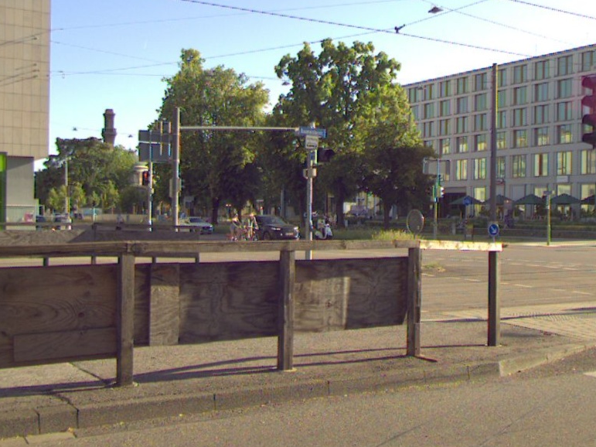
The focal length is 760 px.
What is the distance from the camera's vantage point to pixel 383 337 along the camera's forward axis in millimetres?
8049

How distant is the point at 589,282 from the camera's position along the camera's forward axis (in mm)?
15851

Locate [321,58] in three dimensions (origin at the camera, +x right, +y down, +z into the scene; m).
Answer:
(2.08, -14.17, 67.87)

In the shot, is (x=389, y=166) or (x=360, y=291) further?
(x=389, y=166)

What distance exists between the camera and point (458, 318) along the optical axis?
9882 mm

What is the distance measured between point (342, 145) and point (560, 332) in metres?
54.7

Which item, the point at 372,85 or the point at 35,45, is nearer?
the point at 35,45

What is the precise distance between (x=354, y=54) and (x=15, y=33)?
34.8 meters

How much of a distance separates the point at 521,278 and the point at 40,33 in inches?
1191

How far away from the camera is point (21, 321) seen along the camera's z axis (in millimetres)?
5384

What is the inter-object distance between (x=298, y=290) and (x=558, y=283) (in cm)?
1049

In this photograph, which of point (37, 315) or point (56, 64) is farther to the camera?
point (56, 64)

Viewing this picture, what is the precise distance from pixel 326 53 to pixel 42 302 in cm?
6094

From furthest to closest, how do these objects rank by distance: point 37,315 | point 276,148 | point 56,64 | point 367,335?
point 276,148
point 56,64
point 367,335
point 37,315

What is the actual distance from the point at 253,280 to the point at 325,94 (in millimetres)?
60560

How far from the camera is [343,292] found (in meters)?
6.90

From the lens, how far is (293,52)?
6673 centimetres

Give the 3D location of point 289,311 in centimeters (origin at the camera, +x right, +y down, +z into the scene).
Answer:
(-8, 72, 657)

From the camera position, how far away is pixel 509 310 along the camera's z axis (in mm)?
10551

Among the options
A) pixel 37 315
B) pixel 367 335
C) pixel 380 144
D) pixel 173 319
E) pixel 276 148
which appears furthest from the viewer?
pixel 276 148

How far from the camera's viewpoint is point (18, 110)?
38.1m

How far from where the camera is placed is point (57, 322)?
5.51 metres

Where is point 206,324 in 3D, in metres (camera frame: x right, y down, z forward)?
(-0.74, 0.78, 6.16)
